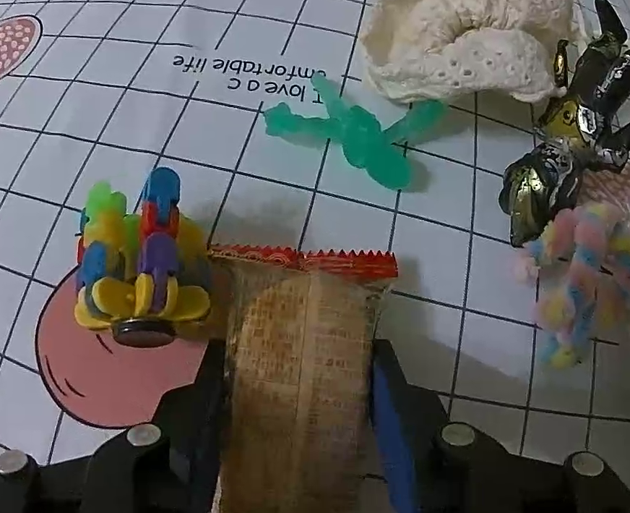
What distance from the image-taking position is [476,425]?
0.130m

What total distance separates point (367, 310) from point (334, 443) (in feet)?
0.112

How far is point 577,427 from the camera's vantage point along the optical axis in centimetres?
13.2

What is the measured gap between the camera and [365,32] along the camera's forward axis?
166 mm

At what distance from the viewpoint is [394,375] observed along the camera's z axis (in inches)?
3.83

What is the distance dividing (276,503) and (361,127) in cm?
11.8

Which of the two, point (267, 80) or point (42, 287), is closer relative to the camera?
point (42, 287)

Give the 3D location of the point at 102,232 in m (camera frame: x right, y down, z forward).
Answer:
(-0.055, -0.006, 0.106)

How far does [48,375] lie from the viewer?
0.401 ft

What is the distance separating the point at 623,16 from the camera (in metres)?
0.242

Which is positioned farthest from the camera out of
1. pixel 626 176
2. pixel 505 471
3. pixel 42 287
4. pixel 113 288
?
pixel 626 176

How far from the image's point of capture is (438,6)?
164mm

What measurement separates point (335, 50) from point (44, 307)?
0.524 feet

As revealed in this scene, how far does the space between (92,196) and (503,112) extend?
17.0cm

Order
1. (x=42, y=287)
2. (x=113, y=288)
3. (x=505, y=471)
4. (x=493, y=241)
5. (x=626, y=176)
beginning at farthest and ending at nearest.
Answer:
1. (x=626, y=176)
2. (x=493, y=241)
3. (x=42, y=287)
4. (x=113, y=288)
5. (x=505, y=471)

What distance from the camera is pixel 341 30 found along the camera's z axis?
19.1cm

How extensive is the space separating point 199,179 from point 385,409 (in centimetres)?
10.4

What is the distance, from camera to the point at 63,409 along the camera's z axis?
0.391ft

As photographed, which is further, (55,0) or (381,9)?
(55,0)

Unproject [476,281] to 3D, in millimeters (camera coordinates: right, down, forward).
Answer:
(57, 9, 149)

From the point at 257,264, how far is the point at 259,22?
13.5 centimetres

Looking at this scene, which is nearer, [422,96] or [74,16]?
[422,96]

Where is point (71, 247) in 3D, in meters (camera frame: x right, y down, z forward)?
(-0.085, -0.003, 0.139)
